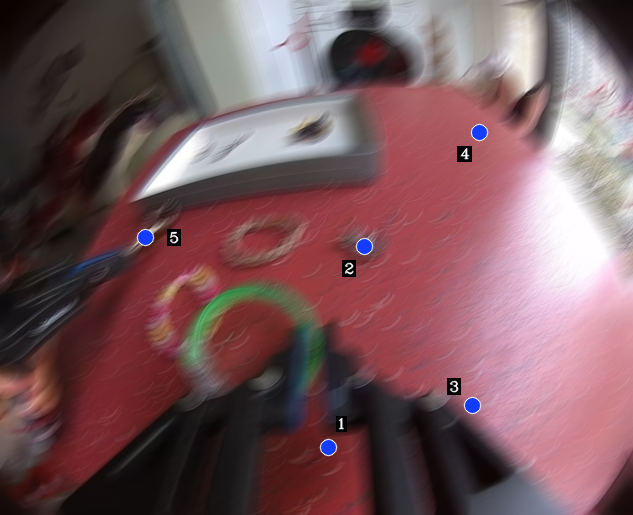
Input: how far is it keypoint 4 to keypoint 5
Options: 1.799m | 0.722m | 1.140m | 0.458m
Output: 0.458m
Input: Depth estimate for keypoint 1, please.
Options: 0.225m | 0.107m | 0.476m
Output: 0.107m
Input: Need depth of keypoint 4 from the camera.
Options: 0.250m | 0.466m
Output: 0.250m
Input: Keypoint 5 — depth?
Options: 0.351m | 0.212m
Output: 0.212m
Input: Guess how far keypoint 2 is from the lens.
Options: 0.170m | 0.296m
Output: 0.170m
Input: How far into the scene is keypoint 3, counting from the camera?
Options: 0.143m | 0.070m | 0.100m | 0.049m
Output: 0.100m
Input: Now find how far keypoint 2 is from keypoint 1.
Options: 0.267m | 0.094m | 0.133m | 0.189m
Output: 0.133m
